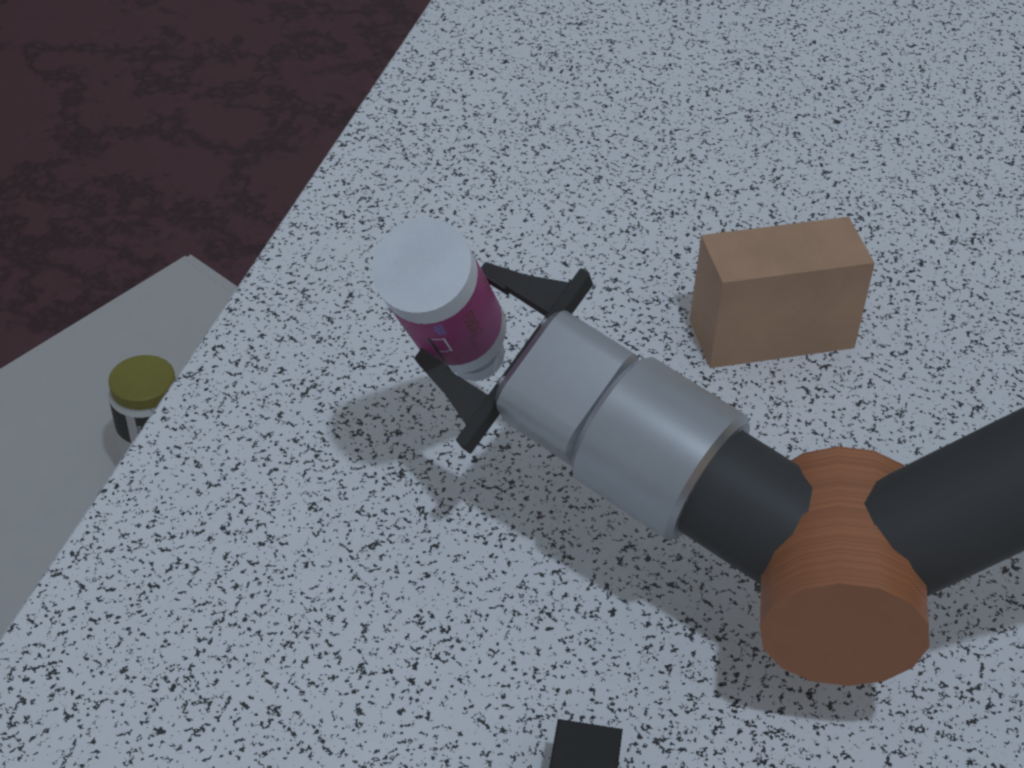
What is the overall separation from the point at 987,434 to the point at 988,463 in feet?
0.05

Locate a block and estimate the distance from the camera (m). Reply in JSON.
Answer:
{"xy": [780, 291], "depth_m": 0.891}

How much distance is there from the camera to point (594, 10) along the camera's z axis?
3.874 feet

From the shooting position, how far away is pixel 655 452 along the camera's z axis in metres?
0.72

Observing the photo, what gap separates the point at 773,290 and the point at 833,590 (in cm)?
25.1

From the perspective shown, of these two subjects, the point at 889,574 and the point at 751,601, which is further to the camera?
the point at 751,601

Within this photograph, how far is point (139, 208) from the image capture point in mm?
2489

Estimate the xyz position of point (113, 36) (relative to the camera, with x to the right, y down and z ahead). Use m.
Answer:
(-0.686, -0.598, 2.814)

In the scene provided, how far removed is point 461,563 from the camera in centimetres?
82.1

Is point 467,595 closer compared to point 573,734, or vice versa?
point 573,734

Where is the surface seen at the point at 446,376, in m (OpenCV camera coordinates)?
(-0.031, -0.004, 0.783)

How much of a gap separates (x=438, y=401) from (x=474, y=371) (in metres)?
0.07

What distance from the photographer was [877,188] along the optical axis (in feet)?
3.42

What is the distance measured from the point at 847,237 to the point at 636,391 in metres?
0.23

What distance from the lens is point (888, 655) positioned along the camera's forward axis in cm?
70.6

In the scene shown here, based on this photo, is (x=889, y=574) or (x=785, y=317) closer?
(x=889, y=574)

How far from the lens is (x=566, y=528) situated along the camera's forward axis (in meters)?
0.84

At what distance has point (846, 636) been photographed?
2.298 feet
